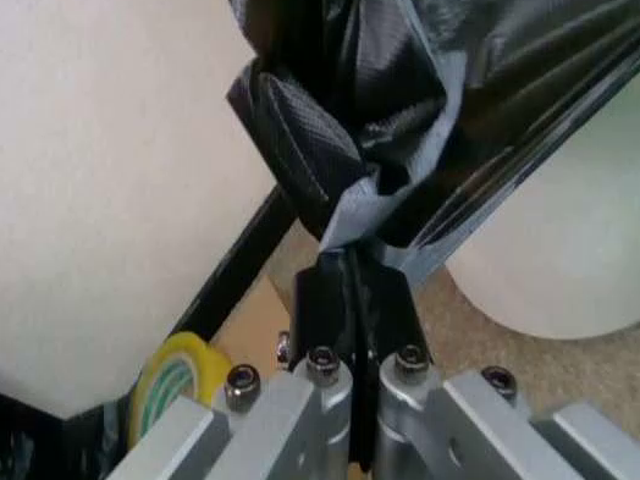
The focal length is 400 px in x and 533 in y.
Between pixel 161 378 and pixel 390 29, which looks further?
pixel 161 378

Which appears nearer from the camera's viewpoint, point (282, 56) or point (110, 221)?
point (282, 56)

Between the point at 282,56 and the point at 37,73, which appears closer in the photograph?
the point at 282,56

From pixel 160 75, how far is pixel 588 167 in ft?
1.177

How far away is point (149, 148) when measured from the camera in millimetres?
406

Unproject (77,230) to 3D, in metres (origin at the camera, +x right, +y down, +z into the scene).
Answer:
(-0.250, -0.007, 0.397)

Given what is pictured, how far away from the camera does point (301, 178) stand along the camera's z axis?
122mm

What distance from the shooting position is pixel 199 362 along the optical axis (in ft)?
1.235

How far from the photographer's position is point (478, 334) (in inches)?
13.83

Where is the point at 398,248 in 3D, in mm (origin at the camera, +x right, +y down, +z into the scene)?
(24, 2, 123)

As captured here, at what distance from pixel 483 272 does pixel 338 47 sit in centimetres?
23.4

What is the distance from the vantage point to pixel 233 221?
1.609 ft

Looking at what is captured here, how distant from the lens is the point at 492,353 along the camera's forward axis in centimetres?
33.8

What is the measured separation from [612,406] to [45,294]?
0.515 m

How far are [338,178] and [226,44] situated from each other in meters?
0.338

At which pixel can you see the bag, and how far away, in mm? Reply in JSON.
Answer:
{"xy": [382, 144], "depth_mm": 116}

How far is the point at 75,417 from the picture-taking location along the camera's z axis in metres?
0.470

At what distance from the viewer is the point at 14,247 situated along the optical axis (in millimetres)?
372
